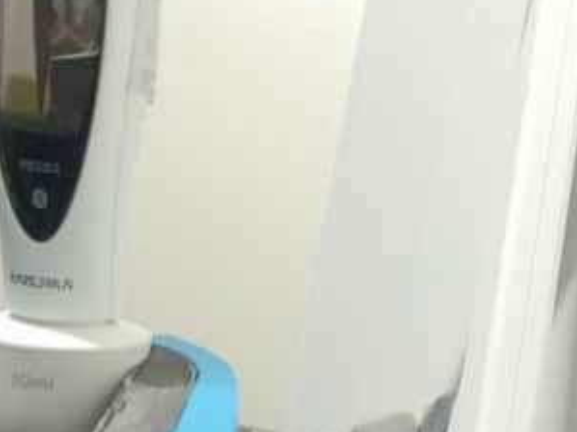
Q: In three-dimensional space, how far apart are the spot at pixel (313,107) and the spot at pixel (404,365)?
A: The distance is about 26.6 inches.
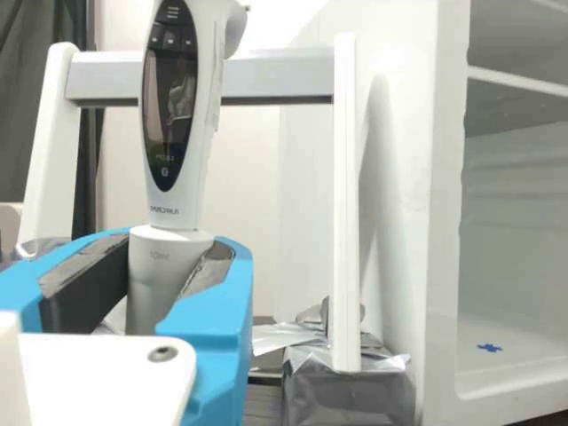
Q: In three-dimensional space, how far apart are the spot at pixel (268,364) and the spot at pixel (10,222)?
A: The distance is about 14.8 inches.
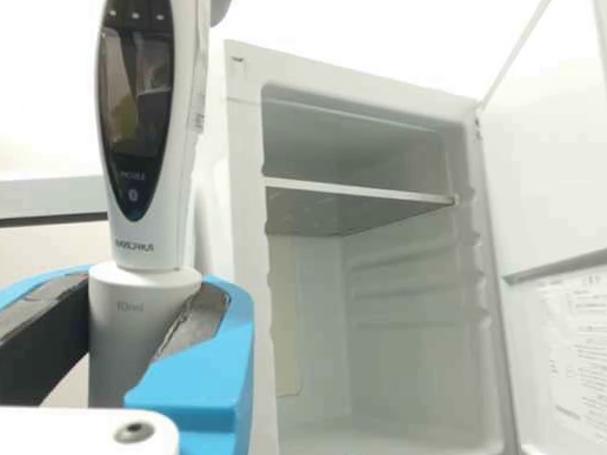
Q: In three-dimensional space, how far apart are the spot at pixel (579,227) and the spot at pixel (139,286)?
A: The distance is about 14.1 inches.
